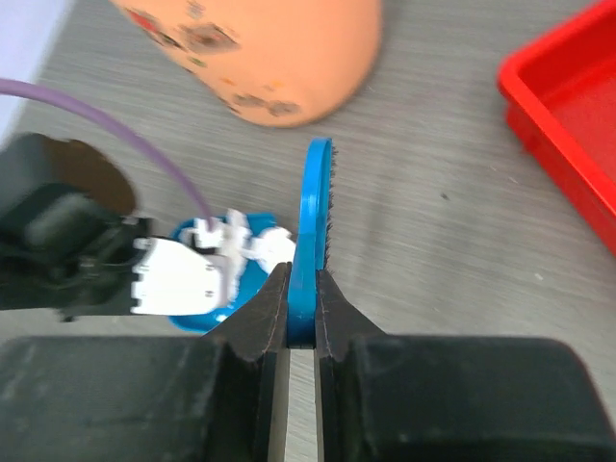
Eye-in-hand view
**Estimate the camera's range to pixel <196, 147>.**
about 45.9 centimeters

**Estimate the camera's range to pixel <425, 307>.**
about 34.6 centimeters

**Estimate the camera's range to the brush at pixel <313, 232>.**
about 15.8 centimeters

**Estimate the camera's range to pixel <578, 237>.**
about 32.4 centimeters

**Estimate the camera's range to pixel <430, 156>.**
about 37.6 centimeters

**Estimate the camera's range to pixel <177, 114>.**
about 47.9 centimeters

